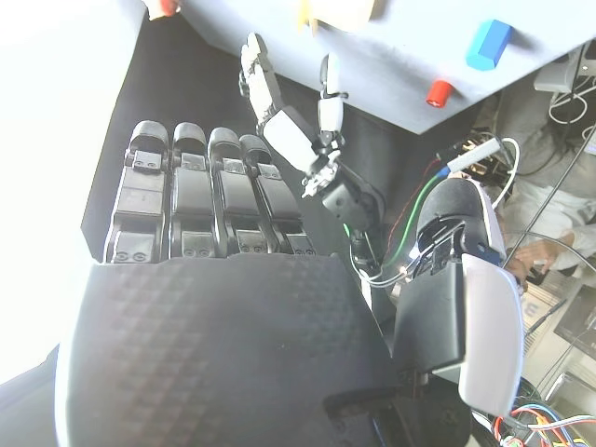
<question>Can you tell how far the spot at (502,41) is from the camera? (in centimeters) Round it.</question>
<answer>27</answer>
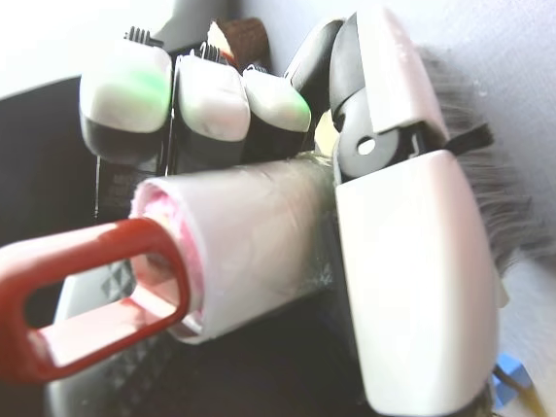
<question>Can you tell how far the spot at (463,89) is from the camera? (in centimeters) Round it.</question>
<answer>20</answer>
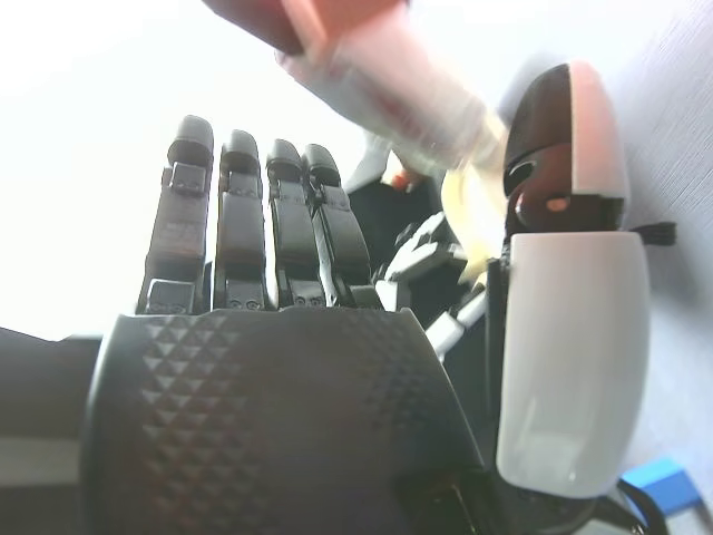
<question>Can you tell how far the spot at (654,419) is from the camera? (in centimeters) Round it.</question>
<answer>23</answer>
